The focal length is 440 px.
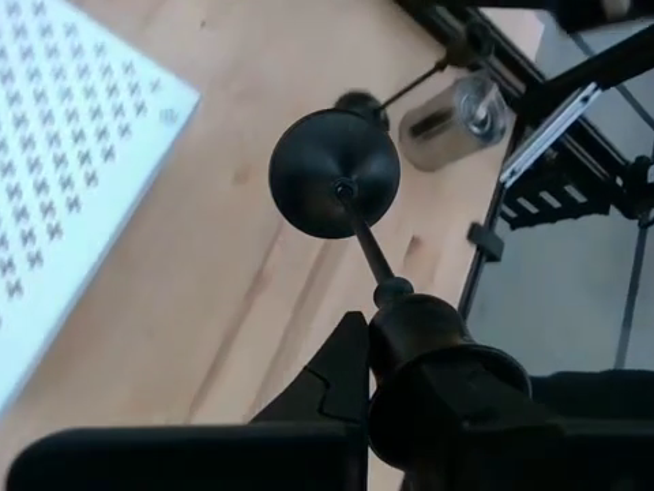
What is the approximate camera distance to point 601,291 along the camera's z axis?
202.4 centimetres

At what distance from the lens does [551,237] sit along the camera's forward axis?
191.5cm

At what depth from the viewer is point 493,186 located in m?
0.567

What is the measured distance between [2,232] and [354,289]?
306 mm

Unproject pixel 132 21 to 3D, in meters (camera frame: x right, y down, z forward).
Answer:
(-0.169, -0.195, 0.383)

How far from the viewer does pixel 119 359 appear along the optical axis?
0.339 meters

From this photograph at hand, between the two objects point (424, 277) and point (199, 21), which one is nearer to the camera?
point (199, 21)

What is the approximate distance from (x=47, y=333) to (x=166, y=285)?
6.22 inches

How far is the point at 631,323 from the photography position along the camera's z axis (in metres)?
2.097

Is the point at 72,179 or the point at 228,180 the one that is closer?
the point at 72,179

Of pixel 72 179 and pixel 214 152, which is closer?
pixel 72 179

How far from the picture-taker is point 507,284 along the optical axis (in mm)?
1740

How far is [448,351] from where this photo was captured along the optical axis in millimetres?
79

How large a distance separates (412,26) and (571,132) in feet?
0.959

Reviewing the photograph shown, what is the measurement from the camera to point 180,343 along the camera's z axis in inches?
14.27

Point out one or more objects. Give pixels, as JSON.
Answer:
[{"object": "stem", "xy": [368, 246]}]

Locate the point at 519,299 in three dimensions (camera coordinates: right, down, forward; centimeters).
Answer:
(77.7, 21.7, 176.1)

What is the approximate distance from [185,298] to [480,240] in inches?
13.64
